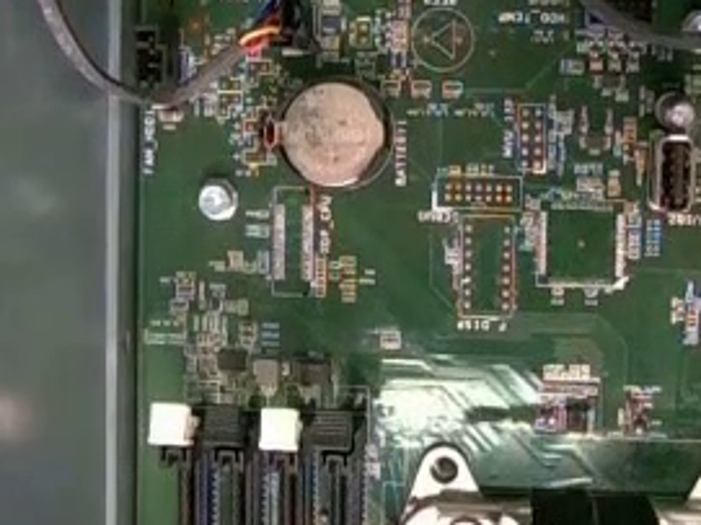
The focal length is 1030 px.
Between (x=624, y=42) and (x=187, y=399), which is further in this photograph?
(x=187, y=399)

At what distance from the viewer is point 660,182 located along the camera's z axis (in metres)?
0.18

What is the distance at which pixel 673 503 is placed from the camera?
0.20 meters

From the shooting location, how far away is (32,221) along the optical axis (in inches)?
7.15

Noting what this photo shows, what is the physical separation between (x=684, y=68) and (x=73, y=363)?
4.97 inches

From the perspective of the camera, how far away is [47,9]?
0.17m

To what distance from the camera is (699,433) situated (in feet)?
0.65

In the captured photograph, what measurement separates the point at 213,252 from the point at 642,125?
8.9 cm

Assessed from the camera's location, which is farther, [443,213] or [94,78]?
[443,213]

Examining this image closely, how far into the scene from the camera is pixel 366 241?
206 millimetres

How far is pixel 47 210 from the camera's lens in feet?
0.61

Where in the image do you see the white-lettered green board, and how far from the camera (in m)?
(557, 205), 0.197 m

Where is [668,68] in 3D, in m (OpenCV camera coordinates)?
(0.061, -0.037, 0.189)

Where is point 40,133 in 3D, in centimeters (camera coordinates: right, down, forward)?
(-5.1, -2.2, 18.2)

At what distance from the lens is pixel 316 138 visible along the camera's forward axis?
0.20 meters

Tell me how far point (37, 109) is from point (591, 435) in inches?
4.67

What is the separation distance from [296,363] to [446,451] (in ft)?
0.11
